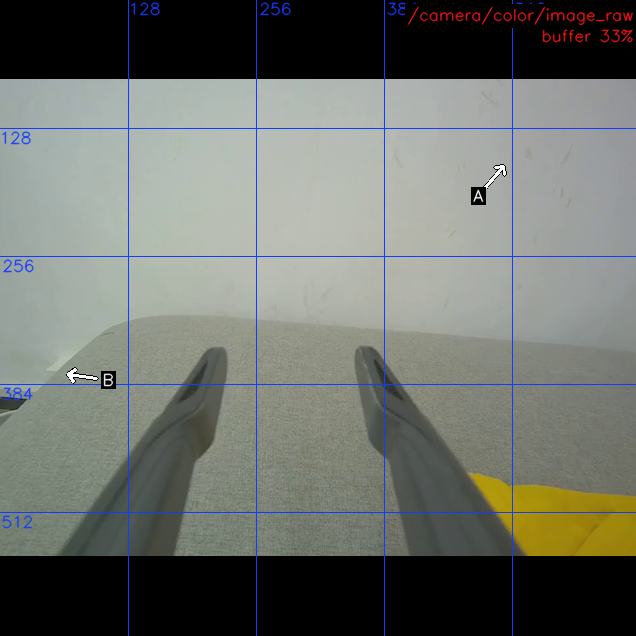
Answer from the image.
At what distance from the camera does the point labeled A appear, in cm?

51 centimeters

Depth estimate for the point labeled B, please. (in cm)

33 centimeters

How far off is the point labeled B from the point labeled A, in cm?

65 centimeters

